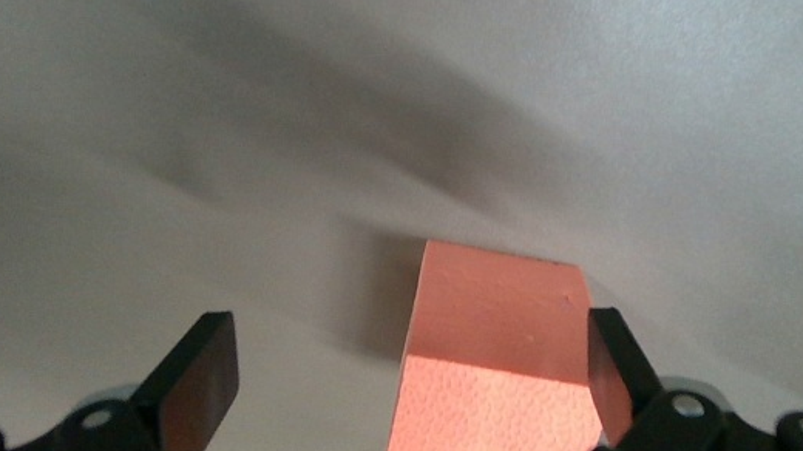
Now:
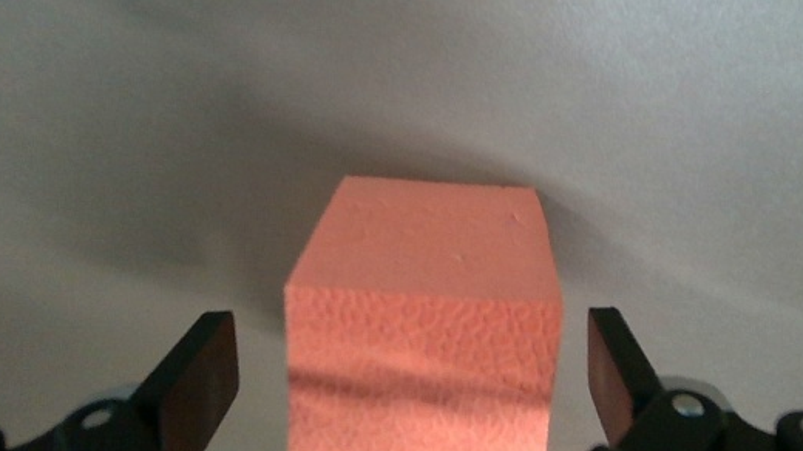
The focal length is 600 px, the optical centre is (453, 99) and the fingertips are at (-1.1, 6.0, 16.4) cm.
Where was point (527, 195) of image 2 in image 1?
[576, 275]
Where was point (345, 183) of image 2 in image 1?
[429, 247]
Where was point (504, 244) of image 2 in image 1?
[561, 327]
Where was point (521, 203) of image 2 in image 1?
[572, 283]
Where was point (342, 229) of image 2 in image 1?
[437, 300]
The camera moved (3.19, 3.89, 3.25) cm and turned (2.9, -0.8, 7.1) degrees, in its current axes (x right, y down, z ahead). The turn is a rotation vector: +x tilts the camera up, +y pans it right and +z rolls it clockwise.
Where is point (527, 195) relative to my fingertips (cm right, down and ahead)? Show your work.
Same point in image 1: (576, 275)
Lens distortion: small
With the camera's turn undone = (576, 275) rotated by (-2.9, 0.8, -7.1) degrees = (610, 292)
Shift in y = 292 − 195 = 97 px
Pixels from centre = 292 − 99 = 193 px
Depth = (focal length × move down − pixels from centre × move ahead) ÷ shift = (600 × 3.89 − 193 × 3.25) ÷ 97 = (2334 − 627.25) ÷ 97 = 1706.75 ÷ 97 = 17.6 cm
Right of the camera = (x − centre x) × depth ÷ focal length = (527 − 453) × 17.6 ÷ 600 = 2.2 cm
Down from the camera = (y − centre y) × depth ÷ focal length = (195 − 99) × 17.6 ÷ 600 = 2.8 cm
From the fingertips = (right, down, depth) − fingertips = (2.2, 2.8, 17.6) − (-1.1, 6.0, 16.4) = (3.3, -3.2, 1.2) cm
Would the fingertips close on that exact spot? no
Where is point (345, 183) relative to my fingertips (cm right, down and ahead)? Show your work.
Same point in image 1: (429, 247)
Lens distortion: small
With the camera's turn undone = (429, 247) rotated by (-2.9, 0.8, -7.1) degrees = (458, 281)
Shift in x = 458 − 345 = 113 px
Pixels from centre = 458 − 453 = 5 px
Depth = (focal length × move right − pixels from centre × move ahead) ÷ shift = (600 × 3.19 − 5 × 3.25) ÷ 113 = (1914 − 16.25) ÷ 113 = 1897.75 ÷ 113 = 16.8 cm
Right of the camera = (x − centre x) × depth ÷ focal length = (345 − 453) × 16.8 ÷ 600 = -3.0 cm
Down from the camera = (y − centre y) × depth ÷ focal length = (183 − 99) × 16.8 ÷ 600 = 2.4 cm
From the fingertips = (right, down, depth) − fingertips = (-3.0, 2.4, 16.8) − (-1.1, 6.0, 16.4) = (-1.9, -3.6, 0.4) cm
Would the fingertips close on that exact spot? no
